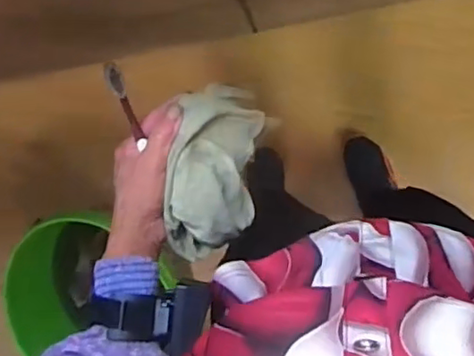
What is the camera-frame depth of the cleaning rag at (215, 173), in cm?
51.7
